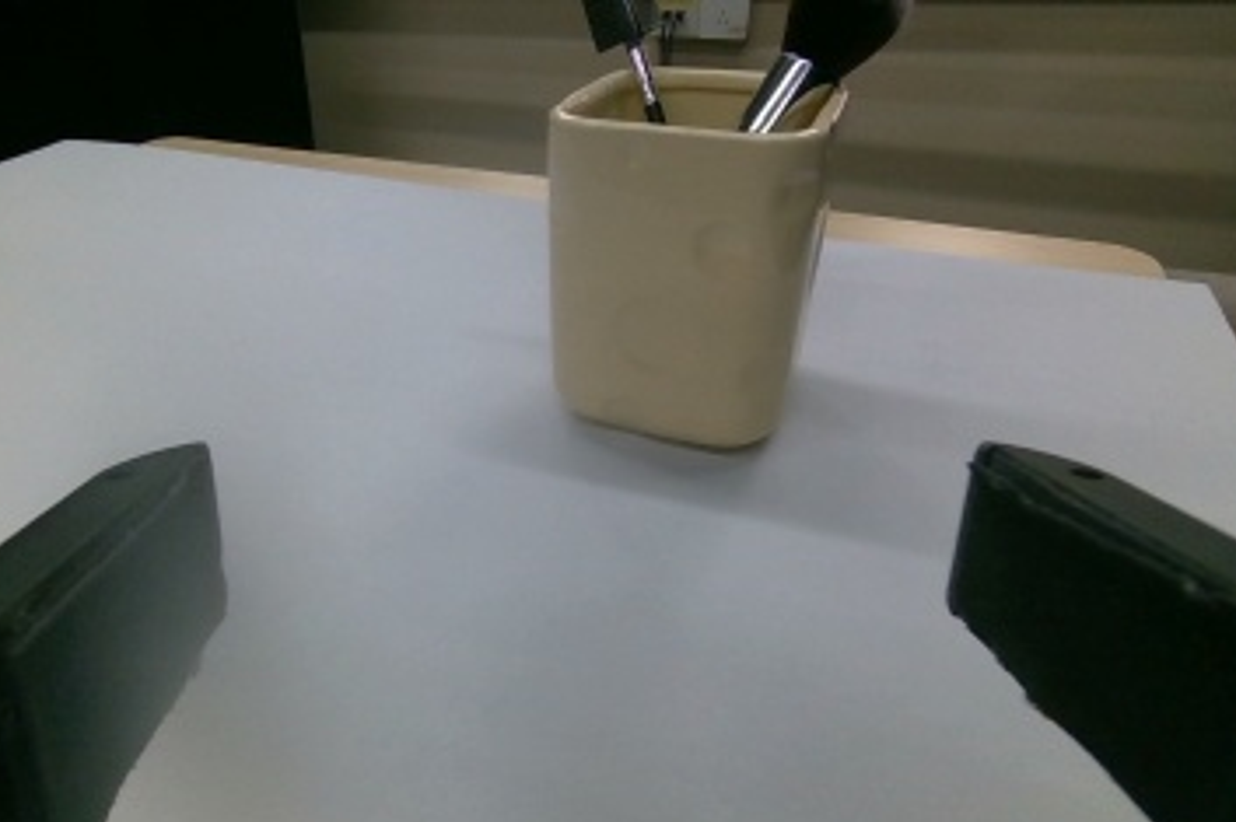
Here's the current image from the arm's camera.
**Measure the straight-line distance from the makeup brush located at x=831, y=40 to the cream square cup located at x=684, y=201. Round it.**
Approximately 7 centimetres

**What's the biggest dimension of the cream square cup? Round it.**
Approximately 13 centimetres

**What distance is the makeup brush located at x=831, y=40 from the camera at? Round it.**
Approximately 23 centimetres

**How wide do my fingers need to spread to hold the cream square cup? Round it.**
Approximately 8 centimetres

